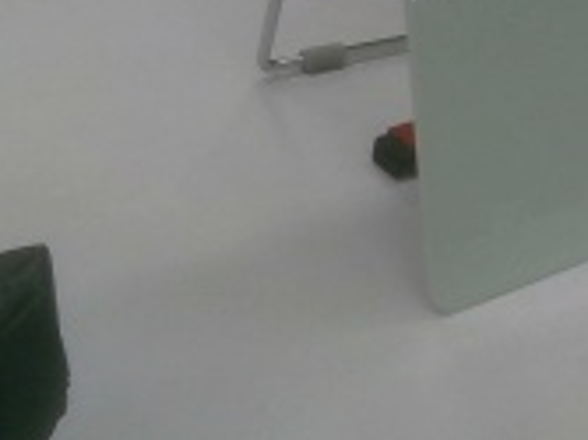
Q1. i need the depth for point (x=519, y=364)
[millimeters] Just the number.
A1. 203

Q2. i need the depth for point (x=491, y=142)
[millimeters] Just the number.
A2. 208

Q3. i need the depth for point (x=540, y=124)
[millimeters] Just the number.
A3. 214

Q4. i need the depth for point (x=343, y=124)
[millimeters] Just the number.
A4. 310

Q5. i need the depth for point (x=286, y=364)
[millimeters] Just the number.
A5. 203

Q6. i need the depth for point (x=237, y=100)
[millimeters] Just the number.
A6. 330

